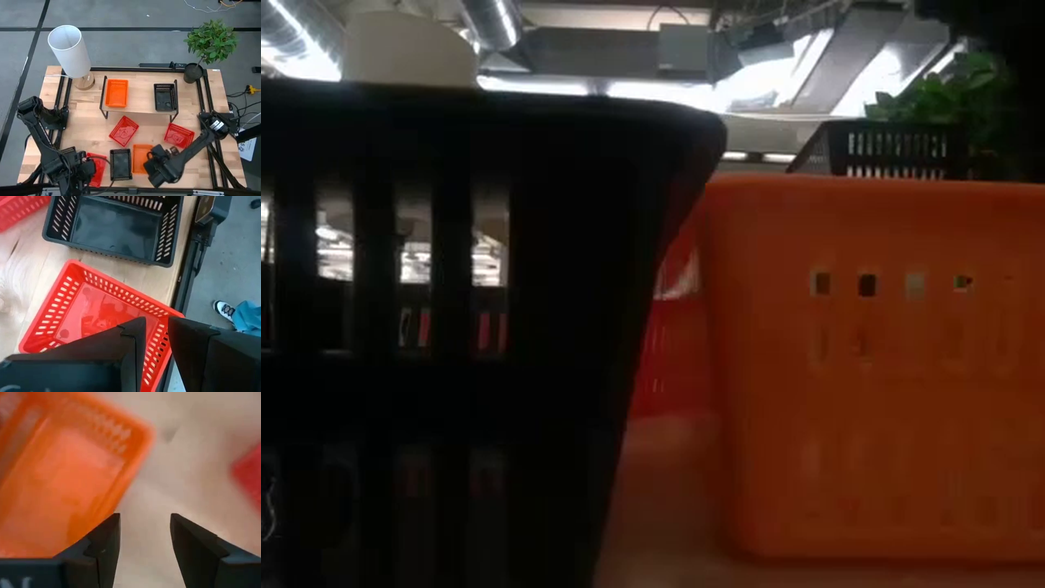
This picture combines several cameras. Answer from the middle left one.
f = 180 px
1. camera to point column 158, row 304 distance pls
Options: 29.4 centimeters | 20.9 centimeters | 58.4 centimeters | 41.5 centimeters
20.9 centimeters
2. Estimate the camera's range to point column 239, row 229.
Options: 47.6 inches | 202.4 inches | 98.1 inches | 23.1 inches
47.6 inches
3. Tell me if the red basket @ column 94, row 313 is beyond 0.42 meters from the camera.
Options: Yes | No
No
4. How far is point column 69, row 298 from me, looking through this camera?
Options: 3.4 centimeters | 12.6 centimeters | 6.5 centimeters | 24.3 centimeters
24.3 centimeters
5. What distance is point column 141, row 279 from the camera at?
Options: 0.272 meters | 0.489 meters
0.272 meters
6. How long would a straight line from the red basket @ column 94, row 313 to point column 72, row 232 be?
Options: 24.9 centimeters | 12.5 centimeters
12.5 centimeters
